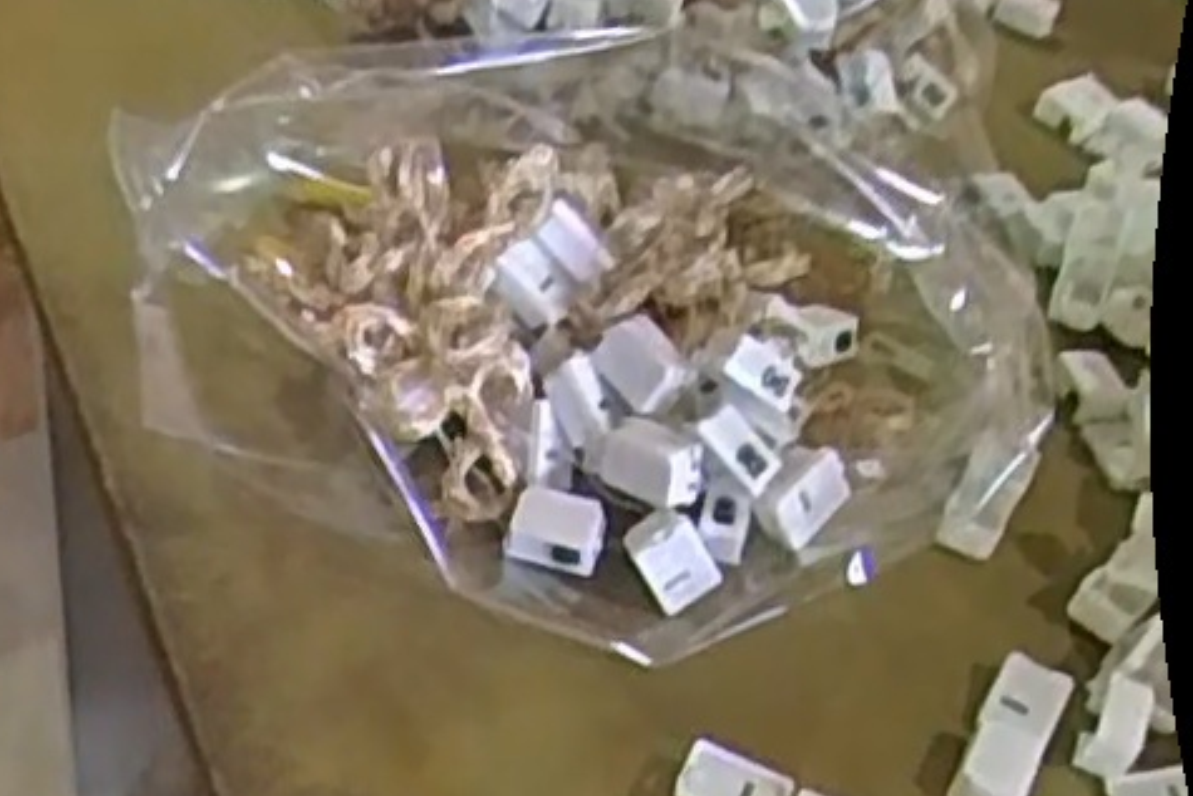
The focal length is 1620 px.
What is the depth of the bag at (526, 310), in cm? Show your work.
Edge pixels: (138, 346), (1052, 346)
Physical size ≈ 26.5 cm
Size in pixels = 1052 - 138 = 914 px
Distance = focal length · physical size / size in pixels = 1620 · 26.5 / 914 = 47.0 cm
